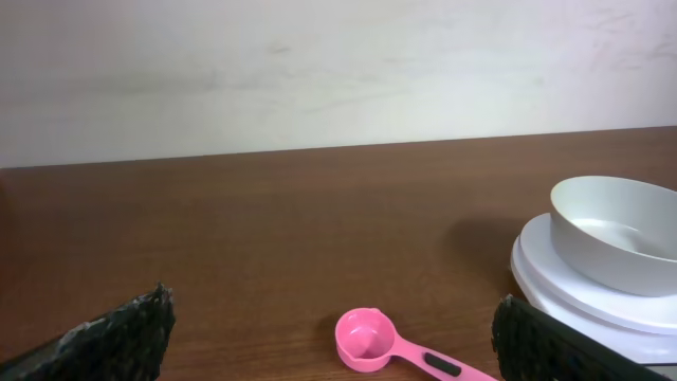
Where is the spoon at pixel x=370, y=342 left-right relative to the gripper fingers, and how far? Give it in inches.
right: 1.0 in
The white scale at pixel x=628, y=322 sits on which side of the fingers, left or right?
right
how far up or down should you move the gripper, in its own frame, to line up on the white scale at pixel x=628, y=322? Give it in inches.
down: 4.8 in
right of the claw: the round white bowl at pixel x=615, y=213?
yes
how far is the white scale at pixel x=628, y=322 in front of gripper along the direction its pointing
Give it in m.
0.110 m
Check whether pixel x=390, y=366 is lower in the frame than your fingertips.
yes
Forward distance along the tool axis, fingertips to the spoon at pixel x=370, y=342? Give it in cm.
12.1 cm
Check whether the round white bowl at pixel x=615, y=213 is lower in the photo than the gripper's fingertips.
no
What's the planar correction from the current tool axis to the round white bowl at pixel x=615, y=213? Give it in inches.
right: 10.4 in, down: 3.5 in
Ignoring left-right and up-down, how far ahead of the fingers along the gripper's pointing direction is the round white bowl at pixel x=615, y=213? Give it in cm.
21.3 cm
